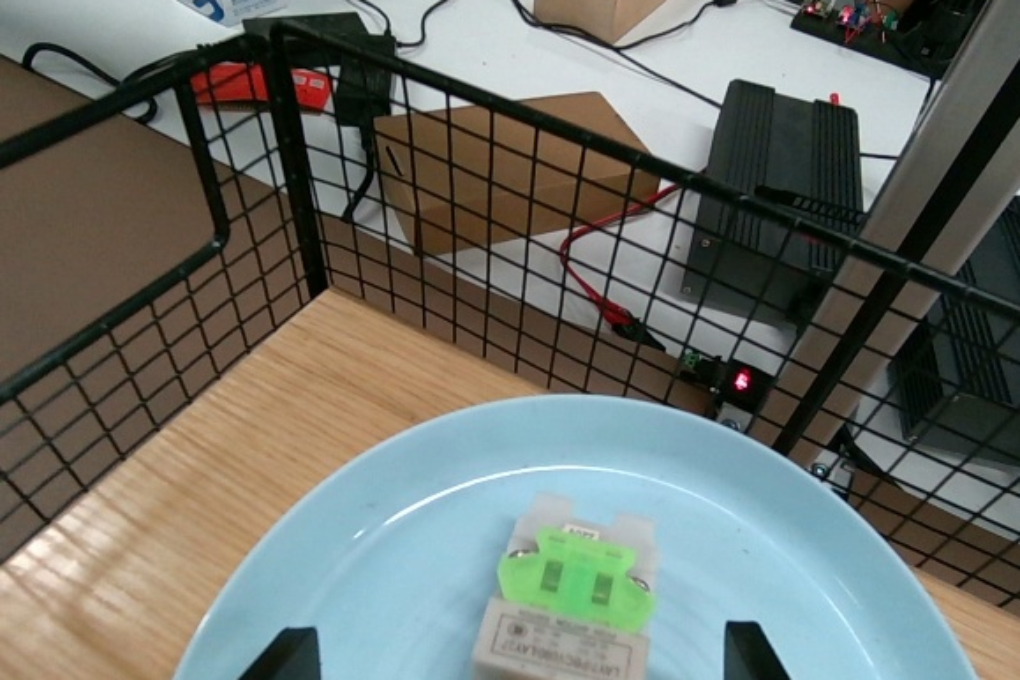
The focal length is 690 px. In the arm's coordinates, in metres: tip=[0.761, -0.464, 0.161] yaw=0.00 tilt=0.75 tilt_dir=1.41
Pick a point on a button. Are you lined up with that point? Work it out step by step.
Button: at (569, 619)
Going straight down, the gripper lands at: (526, 639)
Offset right in the image ≈ 0.008 m
Offset up in the image ≈ -0.001 m
Image right, in the arm's axes = (cos(yaw), sin(yaw)) = (cos(0.00), sin(0.00)) = (1.000, 0.000)
Image up, in the arm's axes = (-sin(yaw), cos(yaw)) = (0.000, 1.000)
Move = offset right * image right + offset up * image up = 0.008 * (1.000, 0.000) + (-0.001) * (0.000, 1.000) = (0.008, -0.001) m
Target = tip + move = (0.761, -0.464) + (0.008, -0.001) = (0.769, -0.465) m
Distance to move = sqrt(0.008^2 + (-0.001)^2) = 0.008 m
Lined up (within 0.02 m)? 0.008 < 0.02, so yes
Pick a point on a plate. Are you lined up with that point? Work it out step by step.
Plate: at (351, 559)
Going straight down, the gripper lands at: (526, 639)
Offset right in the image ≈ -0.045 m
Offset up in the image ≈ 0.021 m
Image right, in the arm's axes = (cos(yaw), sin(yaw)) = (cos(0.00), sin(0.00)) = (1.000, 0.000)
Image up, in the arm's axes = (-sin(yaw), cos(yaw)) = (0.000, 1.000)
Move = offset right * image right + offset up * image up = -0.045 * (1.000, 0.000) + 0.021 * (0.000, 1.000) = (-0.045, 0.021) m
Target = tip + move = (0.761, -0.464) + (-0.045, 0.021) = (0.716, -0.443) m
Distance to move = sqrt((-0.045)^2 + 0.021^2) = 0.050 m
Lined up (within 0.02 m)? 0.050 >= 0.02, so no
